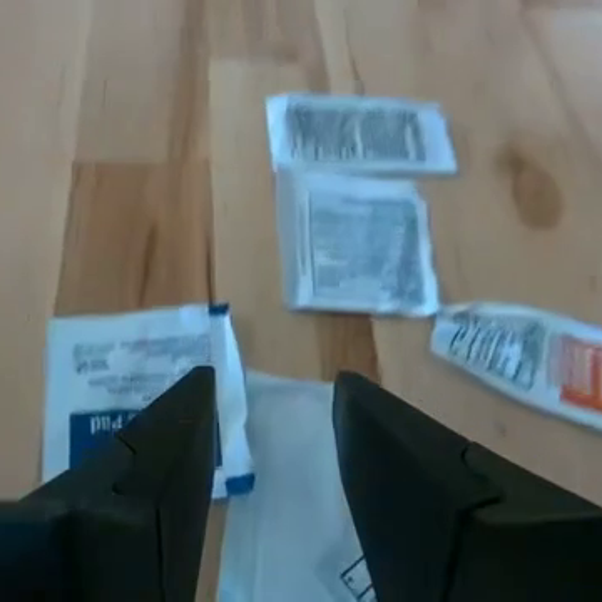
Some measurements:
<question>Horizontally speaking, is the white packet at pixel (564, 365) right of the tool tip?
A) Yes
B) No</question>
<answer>A</answer>
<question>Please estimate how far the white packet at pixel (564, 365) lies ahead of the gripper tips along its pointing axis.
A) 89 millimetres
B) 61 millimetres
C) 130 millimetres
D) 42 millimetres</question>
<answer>D</answer>
